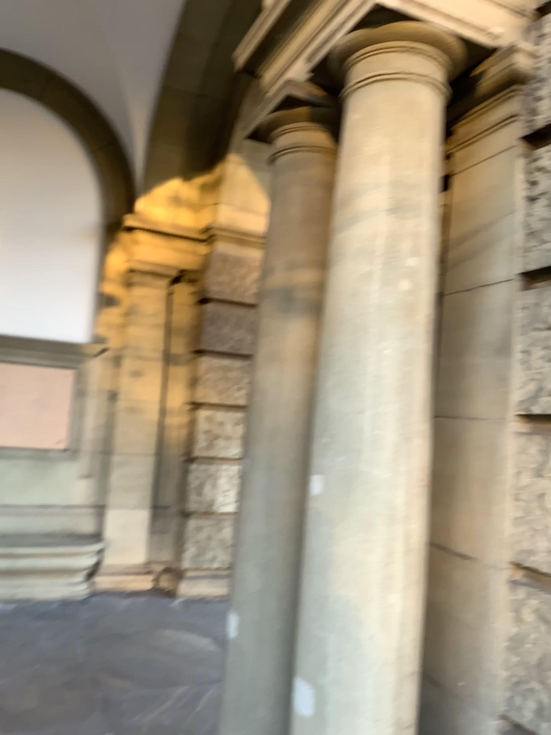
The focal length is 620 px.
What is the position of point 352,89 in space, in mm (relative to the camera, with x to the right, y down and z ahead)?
(280, -966, 2205)

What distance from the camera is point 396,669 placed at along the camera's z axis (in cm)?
192

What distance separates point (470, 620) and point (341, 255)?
1.39 meters

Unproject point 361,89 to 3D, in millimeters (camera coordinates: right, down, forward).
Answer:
(307, -954, 2178)

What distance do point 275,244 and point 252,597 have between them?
1.52 metres

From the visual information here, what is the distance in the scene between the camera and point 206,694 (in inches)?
144

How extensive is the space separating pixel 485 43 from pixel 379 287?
958mm

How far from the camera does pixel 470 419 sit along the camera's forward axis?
2352 mm

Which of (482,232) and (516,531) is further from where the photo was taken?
(482,232)

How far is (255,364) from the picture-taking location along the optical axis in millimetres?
2754

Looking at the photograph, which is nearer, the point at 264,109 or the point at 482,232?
the point at 482,232

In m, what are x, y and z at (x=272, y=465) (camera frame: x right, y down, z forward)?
(-0.01, 0.45, 2.61)

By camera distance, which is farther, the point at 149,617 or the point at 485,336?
the point at 149,617

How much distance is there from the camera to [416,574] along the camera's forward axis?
6.49ft

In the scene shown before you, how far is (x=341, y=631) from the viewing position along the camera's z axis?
1940 mm

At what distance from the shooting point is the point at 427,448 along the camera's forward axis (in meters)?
2.07

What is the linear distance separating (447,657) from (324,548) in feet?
2.46

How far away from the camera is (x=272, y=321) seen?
271 cm

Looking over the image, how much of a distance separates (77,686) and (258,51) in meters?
3.67

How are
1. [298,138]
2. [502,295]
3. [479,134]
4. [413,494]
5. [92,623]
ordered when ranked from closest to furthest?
[413,494], [502,295], [479,134], [298,138], [92,623]

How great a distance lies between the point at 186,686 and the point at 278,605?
1.67 meters

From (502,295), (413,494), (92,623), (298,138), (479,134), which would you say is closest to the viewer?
(413,494)

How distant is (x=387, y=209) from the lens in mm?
2059
